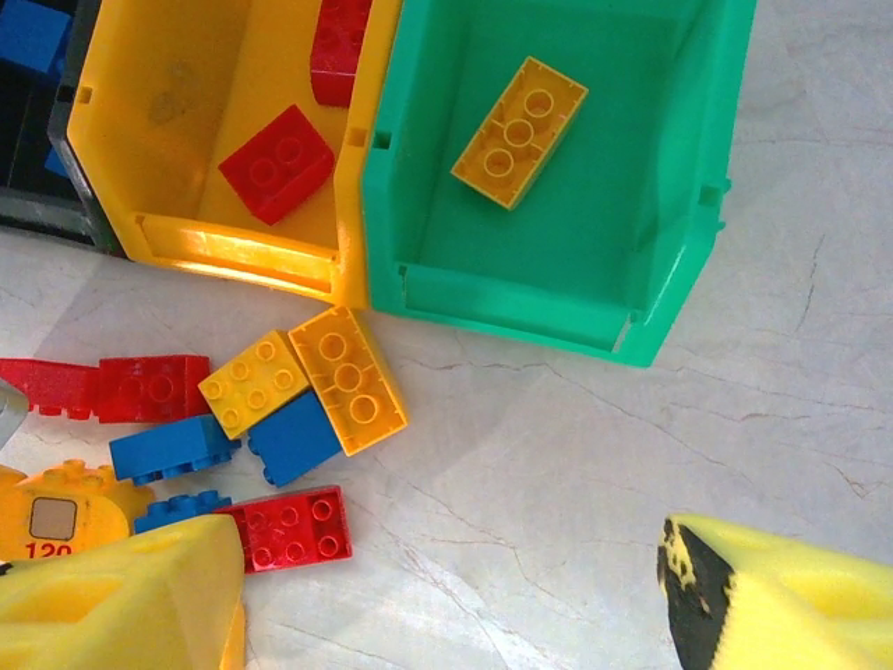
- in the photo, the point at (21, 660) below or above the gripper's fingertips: below
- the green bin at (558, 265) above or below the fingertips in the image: above
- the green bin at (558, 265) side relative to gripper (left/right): right
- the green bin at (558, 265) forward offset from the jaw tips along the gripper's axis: 0.18 meters
